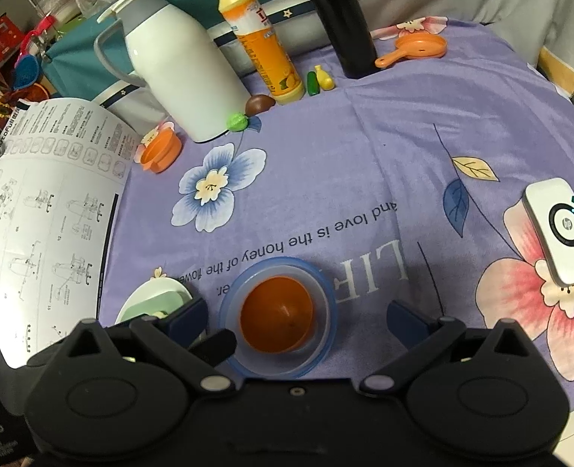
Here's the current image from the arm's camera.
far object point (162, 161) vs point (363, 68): point (162, 161)
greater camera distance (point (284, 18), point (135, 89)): point (135, 89)
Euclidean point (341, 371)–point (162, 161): 18.5 inches
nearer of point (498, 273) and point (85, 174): point (498, 273)
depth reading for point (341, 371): 8.0 inches
